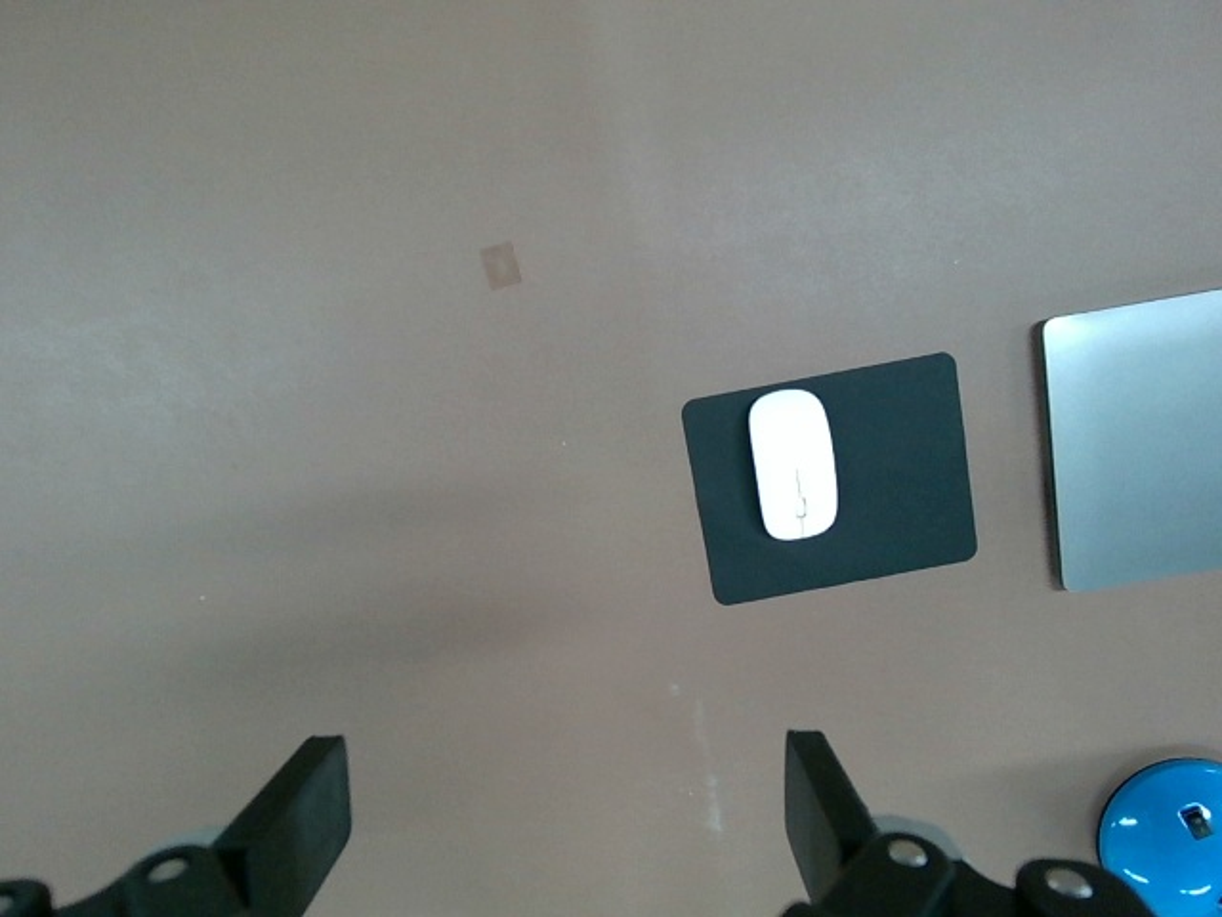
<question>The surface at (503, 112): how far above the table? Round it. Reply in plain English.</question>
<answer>Relative to the table, the height of the surface at (503, 112) is 0 centimeters.</answer>
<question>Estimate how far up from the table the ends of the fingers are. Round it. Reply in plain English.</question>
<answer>To bring its tips level with the table, the hand must descend 40 centimeters.</answer>
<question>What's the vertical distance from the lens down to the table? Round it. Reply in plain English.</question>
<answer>The lens's height over the table is 55 centimeters.</answer>
